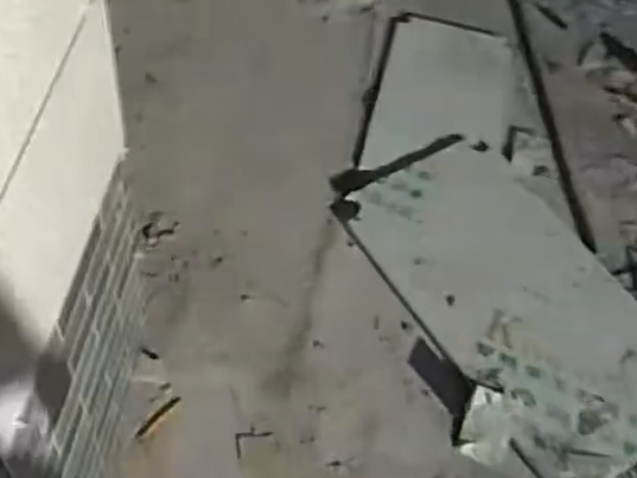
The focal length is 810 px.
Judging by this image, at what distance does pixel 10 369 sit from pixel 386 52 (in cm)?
158.3

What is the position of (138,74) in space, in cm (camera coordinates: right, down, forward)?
(-48.6, -44.3, 219.2)

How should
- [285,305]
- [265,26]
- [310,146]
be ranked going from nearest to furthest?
[285,305], [310,146], [265,26]

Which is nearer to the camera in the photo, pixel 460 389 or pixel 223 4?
pixel 460 389

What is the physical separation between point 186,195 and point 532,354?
92.4cm

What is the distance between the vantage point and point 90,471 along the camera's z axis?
143.3cm

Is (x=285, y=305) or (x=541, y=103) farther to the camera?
(x=541, y=103)

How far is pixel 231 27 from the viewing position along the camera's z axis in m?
2.276

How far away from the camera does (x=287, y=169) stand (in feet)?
6.618

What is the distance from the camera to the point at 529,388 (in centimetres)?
172.8

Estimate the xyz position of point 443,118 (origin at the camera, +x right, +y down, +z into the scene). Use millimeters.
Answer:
(326, -317, 2138)

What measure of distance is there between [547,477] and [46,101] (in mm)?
1231

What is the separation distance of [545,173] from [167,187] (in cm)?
95.4

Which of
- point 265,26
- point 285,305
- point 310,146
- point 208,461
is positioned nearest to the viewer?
point 208,461

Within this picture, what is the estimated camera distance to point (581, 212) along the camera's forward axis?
2.008 m

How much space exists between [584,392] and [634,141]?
2.633 feet

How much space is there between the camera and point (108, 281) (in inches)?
52.34

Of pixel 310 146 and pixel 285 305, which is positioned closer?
pixel 285 305

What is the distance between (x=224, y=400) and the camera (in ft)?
5.499

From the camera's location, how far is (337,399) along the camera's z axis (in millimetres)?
1674

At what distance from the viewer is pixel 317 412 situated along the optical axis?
65.58 inches

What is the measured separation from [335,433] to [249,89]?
3.191 ft

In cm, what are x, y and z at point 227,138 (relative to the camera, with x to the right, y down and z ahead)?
(-23.2, -25.5, 206.0)
